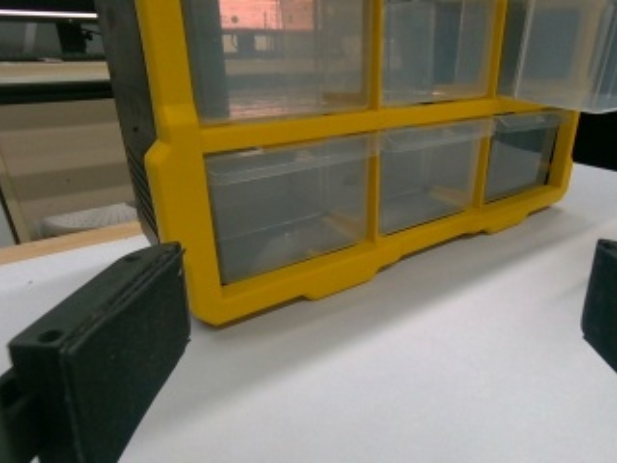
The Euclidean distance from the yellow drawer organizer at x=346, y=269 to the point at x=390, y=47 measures 14.8 centimeters.
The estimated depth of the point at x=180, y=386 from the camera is 21.7 centimeters.
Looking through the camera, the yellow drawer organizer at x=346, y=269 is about 28.9 centimeters away.
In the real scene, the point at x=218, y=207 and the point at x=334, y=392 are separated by 11.8 centimeters, point to point.
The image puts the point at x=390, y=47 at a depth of 26.4 centimeters.
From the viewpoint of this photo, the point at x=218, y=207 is 24.0 centimeters away.
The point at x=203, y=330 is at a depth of 26.0 centimeters.
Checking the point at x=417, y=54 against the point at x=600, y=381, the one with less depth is the point at x=600, y=381.
